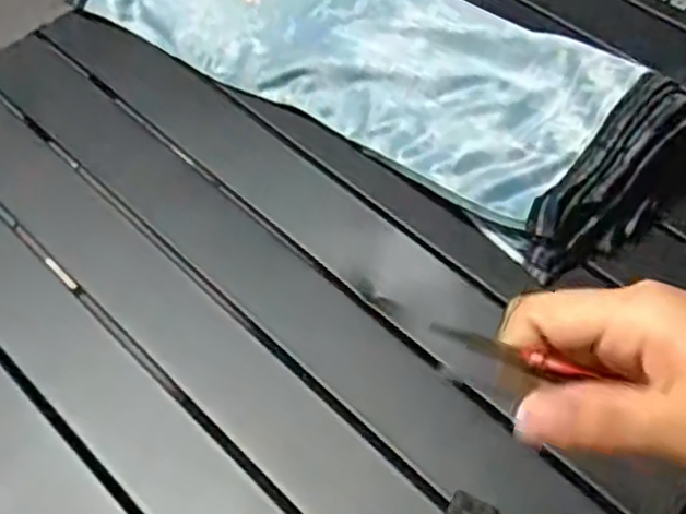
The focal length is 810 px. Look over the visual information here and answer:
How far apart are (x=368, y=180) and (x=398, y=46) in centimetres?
10.4

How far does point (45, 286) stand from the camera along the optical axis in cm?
52.4

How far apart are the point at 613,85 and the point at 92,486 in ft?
1.332

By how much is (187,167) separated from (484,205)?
0.215 m

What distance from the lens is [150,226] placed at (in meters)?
0.554

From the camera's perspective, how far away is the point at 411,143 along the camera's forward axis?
0.542 m

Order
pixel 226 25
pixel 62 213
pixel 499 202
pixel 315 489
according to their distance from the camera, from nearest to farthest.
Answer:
pixel 315 489, pixel 499 202, pixel 62 213, pixel 226 25

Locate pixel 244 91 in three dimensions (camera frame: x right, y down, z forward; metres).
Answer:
(-0.073, -0.124, 0.609)

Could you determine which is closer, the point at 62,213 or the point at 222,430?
the point at 222,430

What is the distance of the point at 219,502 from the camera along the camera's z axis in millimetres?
440

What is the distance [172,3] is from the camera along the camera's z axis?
2.142 ft

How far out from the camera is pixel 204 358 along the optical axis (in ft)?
1.607

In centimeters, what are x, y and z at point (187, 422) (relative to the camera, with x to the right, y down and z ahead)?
(-8.8, 9.5, 46.8)

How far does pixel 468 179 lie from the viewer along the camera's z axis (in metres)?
0.522

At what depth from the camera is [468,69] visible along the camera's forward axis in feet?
1.856

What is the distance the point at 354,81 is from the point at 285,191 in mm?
95

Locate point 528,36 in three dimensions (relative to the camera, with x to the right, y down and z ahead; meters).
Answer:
(0.133, -0.158, 0.569)

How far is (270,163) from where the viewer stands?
1.895 feet

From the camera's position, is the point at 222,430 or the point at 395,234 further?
the point at 395,234

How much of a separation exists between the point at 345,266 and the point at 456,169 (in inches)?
3.81

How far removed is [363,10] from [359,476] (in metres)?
0.346

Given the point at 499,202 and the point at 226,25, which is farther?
the point at 226,25

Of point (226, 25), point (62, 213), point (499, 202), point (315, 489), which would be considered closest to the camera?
point (315, 489)
